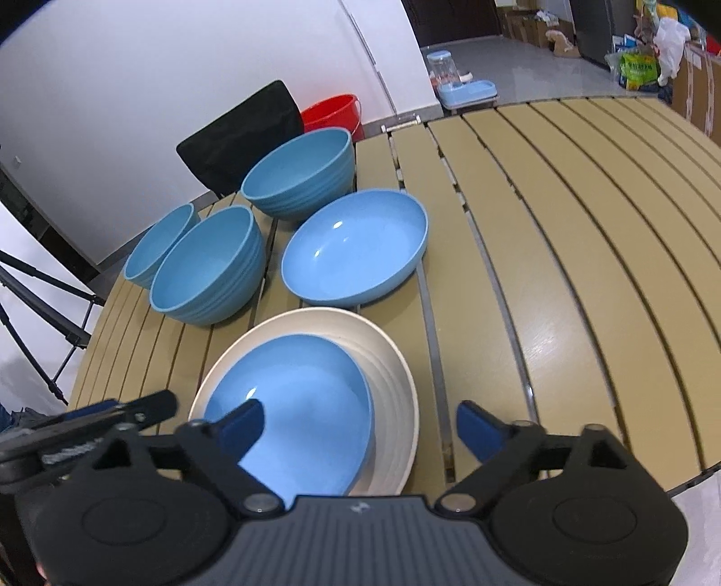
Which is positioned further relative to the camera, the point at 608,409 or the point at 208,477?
the point at 608,409

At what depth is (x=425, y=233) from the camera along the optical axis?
0.853 feet

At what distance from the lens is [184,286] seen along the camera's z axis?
364mm

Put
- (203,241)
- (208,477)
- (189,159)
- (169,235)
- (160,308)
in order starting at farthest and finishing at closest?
1. (189,159)
2. (169,235)
3. (203,241)
4. (160,308)
5. (208,477)

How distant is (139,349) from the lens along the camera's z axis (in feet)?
1.318

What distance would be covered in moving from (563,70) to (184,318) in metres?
2.618

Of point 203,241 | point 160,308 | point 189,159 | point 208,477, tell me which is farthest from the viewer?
point 189,159

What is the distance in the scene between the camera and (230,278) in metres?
0.283

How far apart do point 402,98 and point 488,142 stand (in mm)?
1315

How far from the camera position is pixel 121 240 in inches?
81.11

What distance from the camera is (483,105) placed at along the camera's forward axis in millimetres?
1334

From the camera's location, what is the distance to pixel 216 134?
2.481 ft

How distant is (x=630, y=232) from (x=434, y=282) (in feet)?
0.642

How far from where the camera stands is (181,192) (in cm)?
179.3

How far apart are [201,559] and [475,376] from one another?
207 mm

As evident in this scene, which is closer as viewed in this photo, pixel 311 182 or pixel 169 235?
pixel 311 182

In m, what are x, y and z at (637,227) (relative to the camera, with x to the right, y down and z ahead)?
(0.254, -0.090, 0.222)

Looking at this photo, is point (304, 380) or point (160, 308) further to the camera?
point (160, 308)

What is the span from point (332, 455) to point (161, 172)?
2155 mm

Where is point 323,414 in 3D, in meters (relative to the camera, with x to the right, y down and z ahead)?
(-0.028, 0.063, 0.232)

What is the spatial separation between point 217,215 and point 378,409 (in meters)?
0.294

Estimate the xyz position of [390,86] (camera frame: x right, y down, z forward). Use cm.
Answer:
(13.2, -114.0, 130.0)

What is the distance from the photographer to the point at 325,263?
1.080 feet
